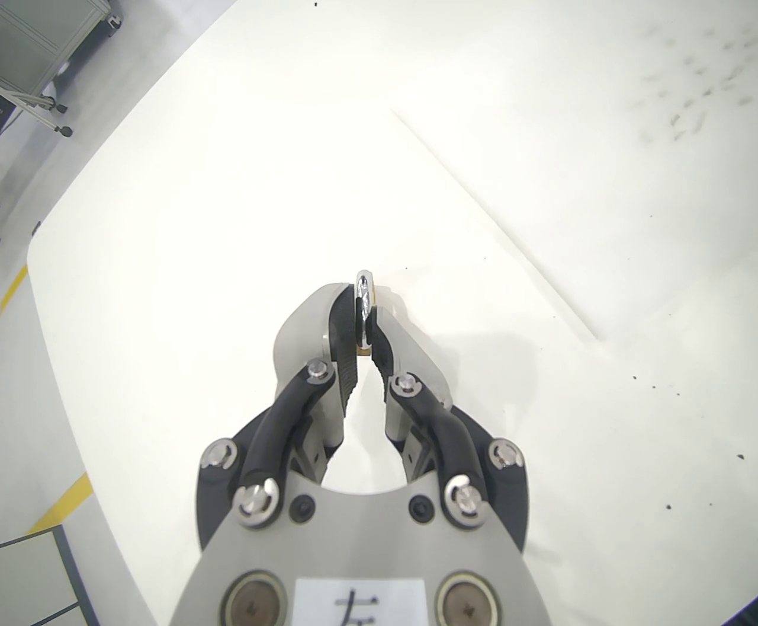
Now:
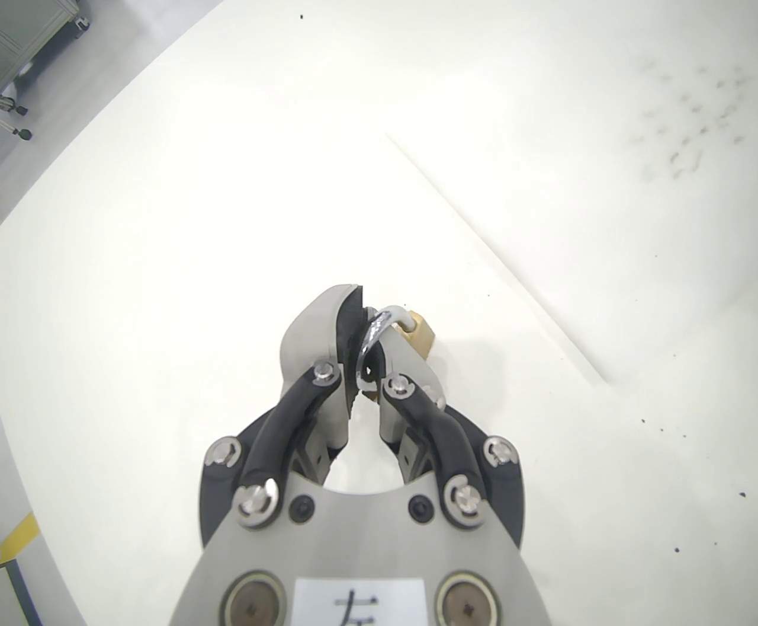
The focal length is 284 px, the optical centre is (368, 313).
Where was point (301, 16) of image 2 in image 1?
[315, 7]
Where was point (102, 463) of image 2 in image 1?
[145, 413]
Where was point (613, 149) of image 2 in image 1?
[612, 114]
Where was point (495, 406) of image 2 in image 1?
[488, 361]
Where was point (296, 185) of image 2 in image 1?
[309, 164]
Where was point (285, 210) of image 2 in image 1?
[299, 187]
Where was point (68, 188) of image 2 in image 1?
[111, 176]
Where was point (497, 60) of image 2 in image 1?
[499, 34]
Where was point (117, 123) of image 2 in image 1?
[151, 115]
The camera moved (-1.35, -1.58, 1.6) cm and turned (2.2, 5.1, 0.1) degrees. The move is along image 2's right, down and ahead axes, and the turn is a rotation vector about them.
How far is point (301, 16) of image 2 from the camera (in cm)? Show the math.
Match in image 1: (315, 7)
Lens distortion: too large to triangulate
Depth ≈ 21.5 cm
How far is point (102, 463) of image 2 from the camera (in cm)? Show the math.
Match in image 1: (145, 413)
Lens distortion: too large to triangulate
Depth ≈ 18.5 cm
